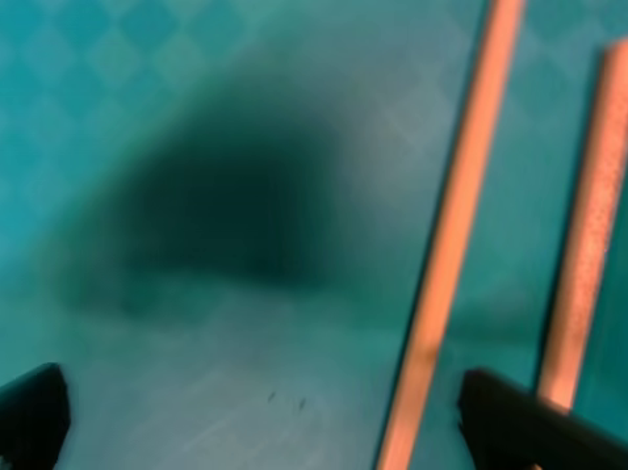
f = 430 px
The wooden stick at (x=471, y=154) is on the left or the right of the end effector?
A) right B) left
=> A)
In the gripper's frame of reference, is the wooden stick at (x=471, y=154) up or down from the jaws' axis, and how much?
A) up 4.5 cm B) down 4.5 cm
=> A)
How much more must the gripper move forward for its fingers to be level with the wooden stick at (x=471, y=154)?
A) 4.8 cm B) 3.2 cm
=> B)
